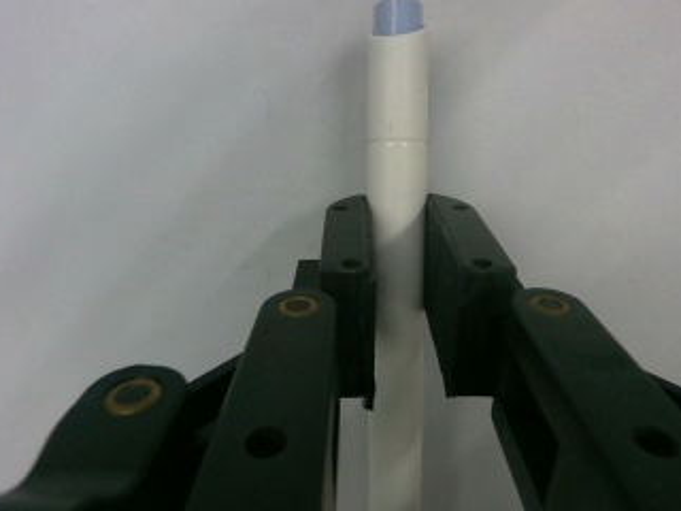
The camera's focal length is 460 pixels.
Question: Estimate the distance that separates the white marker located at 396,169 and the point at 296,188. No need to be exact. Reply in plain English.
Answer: The vector from the white marker located at 396,169 to the point at 296,188 has a length of 4 cm.

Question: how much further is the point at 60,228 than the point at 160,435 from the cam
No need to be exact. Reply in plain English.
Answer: The distance from the camera to the point at 60,228 exceeds that to the point at 160,435 by 7 cm.

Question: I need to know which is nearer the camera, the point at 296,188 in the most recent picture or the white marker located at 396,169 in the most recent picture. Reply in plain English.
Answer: Comparing the point at 296,188 in the most recent picture with the white marker located at 396,169 in the most recent picture, the nearer to the camera is the white marker located at 396,169 in the most recent picture.

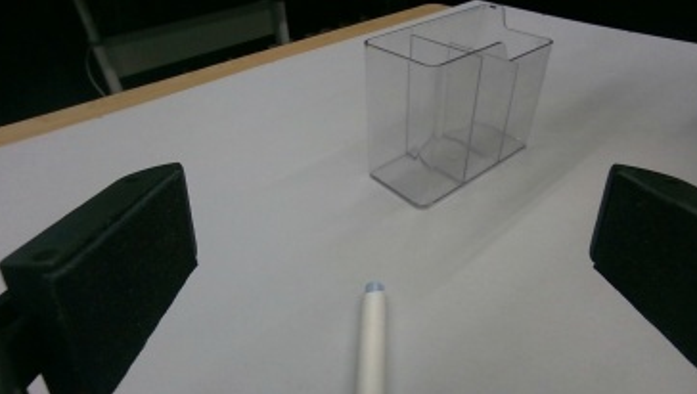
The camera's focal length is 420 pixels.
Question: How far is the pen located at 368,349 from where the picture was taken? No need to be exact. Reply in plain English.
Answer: The pen located at 368,349 is at a depth of 19 cm.

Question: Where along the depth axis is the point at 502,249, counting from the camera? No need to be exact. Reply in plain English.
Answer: From where the picture was taken, the point at 502,249 is about 25 cm away.

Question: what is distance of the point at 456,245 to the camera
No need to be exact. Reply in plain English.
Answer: The z-distance from the camera to the point at 456,245 is 25 cm.

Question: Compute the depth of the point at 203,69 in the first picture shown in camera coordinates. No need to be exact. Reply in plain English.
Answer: The camera sees the point at 203,69 in the first picture shown at a depth of 12 cm.

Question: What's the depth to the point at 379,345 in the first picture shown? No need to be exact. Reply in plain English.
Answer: The z-distance from the camera to the point at 379,345 in the first picture shown is 10 cm.

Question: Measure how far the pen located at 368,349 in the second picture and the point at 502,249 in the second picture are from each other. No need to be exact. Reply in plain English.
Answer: The Euclidean distance from the pen located at 368,349 in the second picture to the point at 502,249 in the second picture measures 11 cm.

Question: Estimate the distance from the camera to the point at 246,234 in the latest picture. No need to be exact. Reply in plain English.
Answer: By my estimate, the point at 246,234 in the latest picture is 27 cm from the camera.

